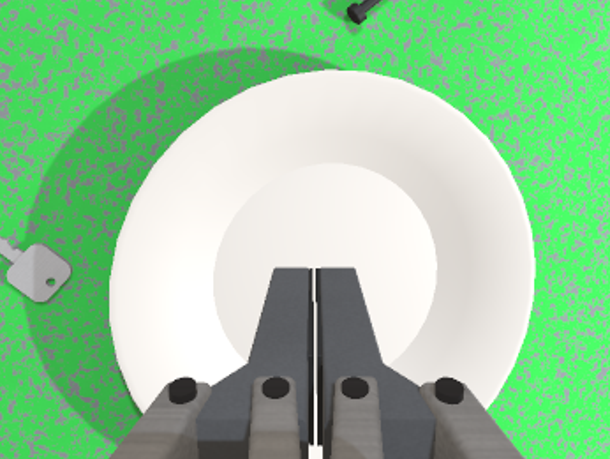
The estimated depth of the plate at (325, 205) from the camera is 9.4 inches.
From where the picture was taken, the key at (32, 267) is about 8.7 inches away.
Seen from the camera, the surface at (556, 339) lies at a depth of 11.2 inches.
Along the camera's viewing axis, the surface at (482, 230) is 9.7 inches out.
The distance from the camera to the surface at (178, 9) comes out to 8.3 inches.
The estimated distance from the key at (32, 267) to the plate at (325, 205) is 5.1 inches.
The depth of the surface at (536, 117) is 10.0 inches.
